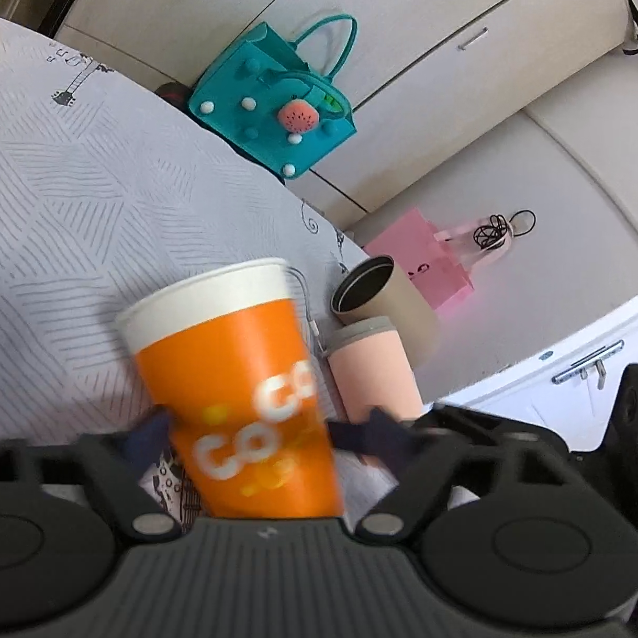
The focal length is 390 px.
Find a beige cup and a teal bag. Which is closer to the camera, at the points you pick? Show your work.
Beige cup: pixel (378, 288), depth ≈ 34.5 cm
Teal bag: pixel (285, 113), depth ≈ 65.3 cm
Compare the depths: 34.5 < 65.3
Closer to the camera: beige cup
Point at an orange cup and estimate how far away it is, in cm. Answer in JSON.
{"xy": [215, 343], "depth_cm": 14.4}
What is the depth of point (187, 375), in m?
0.146
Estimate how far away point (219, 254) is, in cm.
28.6
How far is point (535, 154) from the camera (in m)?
0.832
